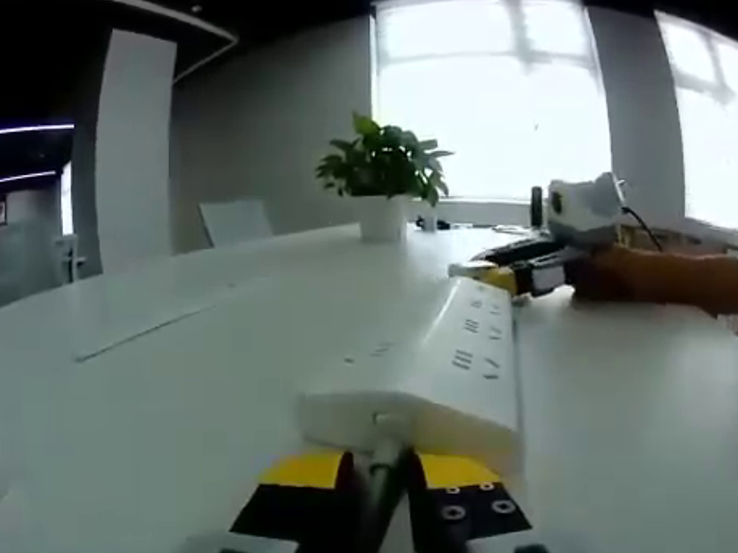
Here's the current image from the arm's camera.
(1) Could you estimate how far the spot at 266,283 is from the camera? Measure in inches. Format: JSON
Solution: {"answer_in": 16.8}
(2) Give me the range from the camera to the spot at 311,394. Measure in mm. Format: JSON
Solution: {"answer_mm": 115}
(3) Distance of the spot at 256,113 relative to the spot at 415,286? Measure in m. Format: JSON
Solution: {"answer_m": 2.847}
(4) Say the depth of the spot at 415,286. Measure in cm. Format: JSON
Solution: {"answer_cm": 38.5}
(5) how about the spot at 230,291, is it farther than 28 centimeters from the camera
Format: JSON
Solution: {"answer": true}
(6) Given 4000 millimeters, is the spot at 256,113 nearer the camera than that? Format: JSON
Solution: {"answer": true}
